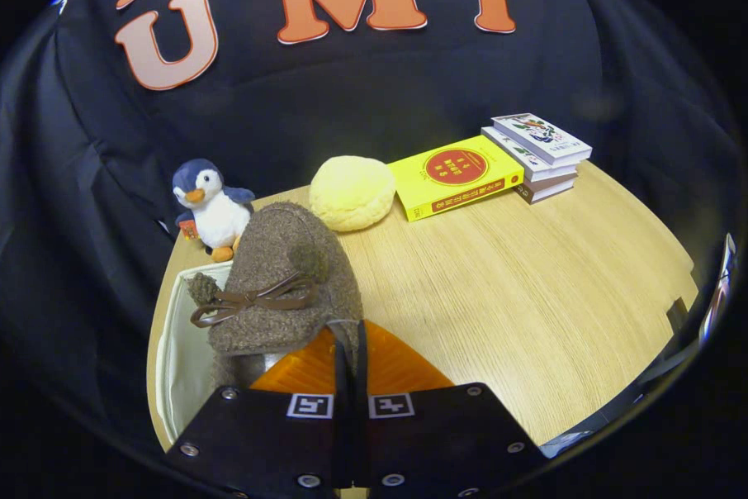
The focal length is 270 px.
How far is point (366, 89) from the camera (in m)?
0.619
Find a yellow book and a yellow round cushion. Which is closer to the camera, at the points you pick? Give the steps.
Yellow book: at (464, 171), depth ≈ 52.7 cm
Yellow round cushion: at (354, 183), depth ≈ 47.0 cm
Depths: 47.0 < 52.7
Closer to the camera: yellow round cushion
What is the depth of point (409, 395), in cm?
6.6
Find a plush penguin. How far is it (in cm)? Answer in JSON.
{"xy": [218, 204], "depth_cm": 47.9}
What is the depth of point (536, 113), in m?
0.709
